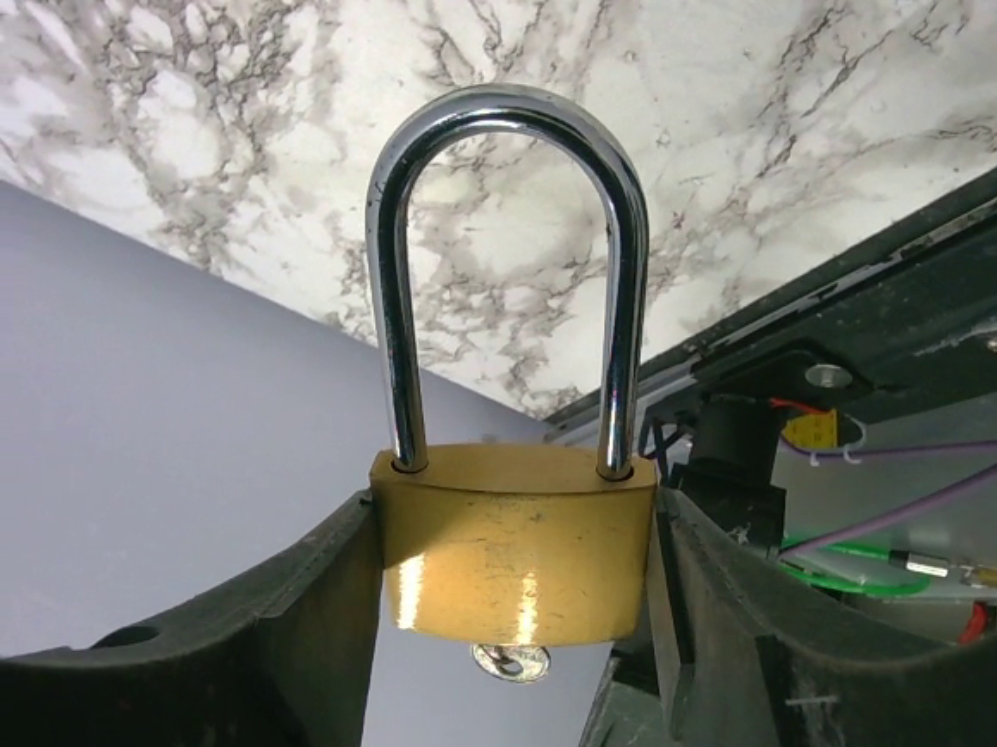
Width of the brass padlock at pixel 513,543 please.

About 4.5 cm.

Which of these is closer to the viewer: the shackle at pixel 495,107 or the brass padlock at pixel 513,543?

The shackle.

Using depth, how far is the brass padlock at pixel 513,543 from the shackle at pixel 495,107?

About 7.9 cm.

